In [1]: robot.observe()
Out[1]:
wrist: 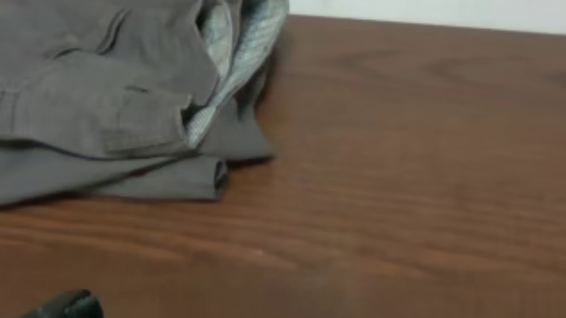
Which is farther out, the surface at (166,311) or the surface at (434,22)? The surface at (434,22) is further.
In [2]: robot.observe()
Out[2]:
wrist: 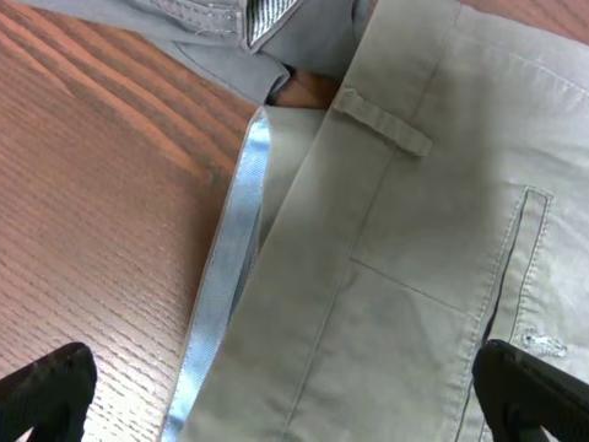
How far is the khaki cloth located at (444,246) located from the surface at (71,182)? Close to 17.7 cm.
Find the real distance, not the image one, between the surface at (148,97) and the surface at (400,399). I'd say 18.2 cm.
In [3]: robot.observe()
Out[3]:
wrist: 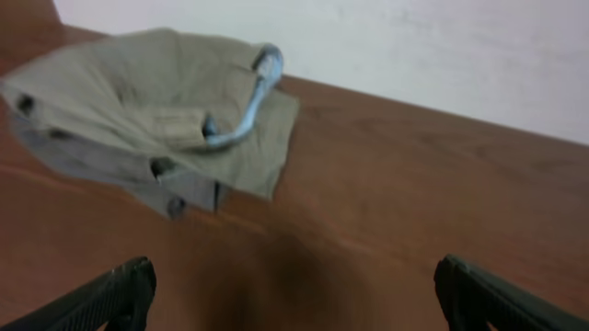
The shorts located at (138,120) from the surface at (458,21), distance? That's roughly 48.7 cm.
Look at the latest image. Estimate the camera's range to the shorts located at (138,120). The camera is 29.5 cm from the shorts located at (138,120).
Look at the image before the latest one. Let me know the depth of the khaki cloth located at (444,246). That's 19.1 cm.
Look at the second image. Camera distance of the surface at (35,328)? Its depth is about 16.9 cm.
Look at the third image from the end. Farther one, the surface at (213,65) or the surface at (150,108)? The surface at (213,65), I'd say.
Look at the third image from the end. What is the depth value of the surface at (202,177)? 35.5 cm from the camera.
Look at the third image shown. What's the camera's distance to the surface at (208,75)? I'd estimate 40.3 cm.
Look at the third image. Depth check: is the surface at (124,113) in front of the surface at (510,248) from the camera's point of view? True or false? True.
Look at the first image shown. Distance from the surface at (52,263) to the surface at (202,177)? Close to 8.9 cm.
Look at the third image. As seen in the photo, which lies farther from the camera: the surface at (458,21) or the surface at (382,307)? The surface at (458,21) is farther.
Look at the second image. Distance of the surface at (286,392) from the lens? About 16.8 cm.
